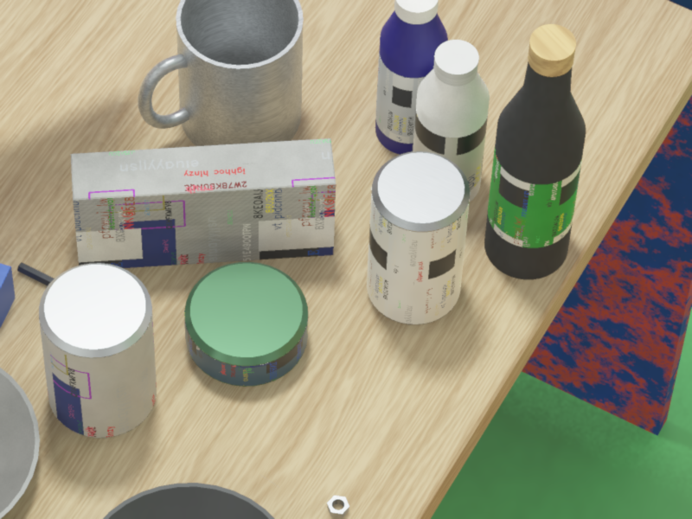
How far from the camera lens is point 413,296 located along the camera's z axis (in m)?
2.004

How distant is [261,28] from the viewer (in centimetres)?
212.1

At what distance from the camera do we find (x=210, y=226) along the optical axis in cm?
202.6

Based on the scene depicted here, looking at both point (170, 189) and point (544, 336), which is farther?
point (544, 336)

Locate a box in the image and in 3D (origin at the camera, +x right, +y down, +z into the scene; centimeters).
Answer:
(204, 203), at (-9.7, -3.8, 200.3)

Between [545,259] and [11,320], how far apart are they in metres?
0.375

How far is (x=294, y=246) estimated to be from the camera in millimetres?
2056

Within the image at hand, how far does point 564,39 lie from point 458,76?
0.381 feet

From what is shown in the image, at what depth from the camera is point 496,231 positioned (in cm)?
203.4

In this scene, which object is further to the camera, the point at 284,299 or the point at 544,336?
the point at 544,336

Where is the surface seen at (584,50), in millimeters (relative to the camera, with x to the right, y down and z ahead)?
(178, -156, 2180)

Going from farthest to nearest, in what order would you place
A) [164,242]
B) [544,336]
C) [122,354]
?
[544,336], [164,242], [122,354]

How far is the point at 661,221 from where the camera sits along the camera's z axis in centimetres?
246.8

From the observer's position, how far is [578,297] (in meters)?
2.620

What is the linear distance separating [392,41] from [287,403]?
10.32 inches

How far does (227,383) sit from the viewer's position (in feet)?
6.571

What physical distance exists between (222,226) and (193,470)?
0.176 meters

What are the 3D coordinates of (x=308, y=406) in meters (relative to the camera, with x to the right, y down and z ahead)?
(-0.026, 0.100, 2.000)
